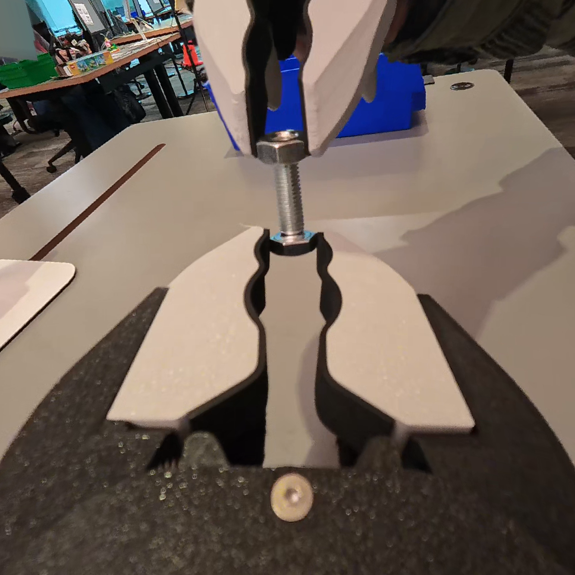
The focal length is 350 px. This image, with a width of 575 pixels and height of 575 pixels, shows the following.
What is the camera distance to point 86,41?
2.598m

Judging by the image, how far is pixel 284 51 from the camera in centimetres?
14.8

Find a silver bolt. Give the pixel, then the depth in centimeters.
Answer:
(287, 198), 12.3 centimeters

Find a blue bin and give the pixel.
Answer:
(375, 108)

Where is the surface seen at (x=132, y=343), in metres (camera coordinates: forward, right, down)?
(0.080, -0.034, 0.012)

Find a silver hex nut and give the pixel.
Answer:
[280, 152]

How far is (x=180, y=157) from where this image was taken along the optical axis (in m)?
0.570

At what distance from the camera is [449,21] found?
17.7cm

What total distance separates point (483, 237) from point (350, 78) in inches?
9.16

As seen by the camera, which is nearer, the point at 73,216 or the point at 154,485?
the point at 154,485

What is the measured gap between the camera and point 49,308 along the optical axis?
1.139ft

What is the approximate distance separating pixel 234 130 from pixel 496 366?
106 mm

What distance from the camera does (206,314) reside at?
0.087m

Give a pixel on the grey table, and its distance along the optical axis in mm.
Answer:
[510, 292], 240 mm

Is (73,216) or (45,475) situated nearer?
(45,475)

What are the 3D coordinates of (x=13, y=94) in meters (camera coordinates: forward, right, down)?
(2.000, -1.615, -1.154)

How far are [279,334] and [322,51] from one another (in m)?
0.193

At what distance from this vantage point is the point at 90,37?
9.288 ft

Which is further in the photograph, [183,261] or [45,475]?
[183,261]

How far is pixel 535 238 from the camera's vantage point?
0.886 feet

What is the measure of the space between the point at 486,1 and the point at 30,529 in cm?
26.5
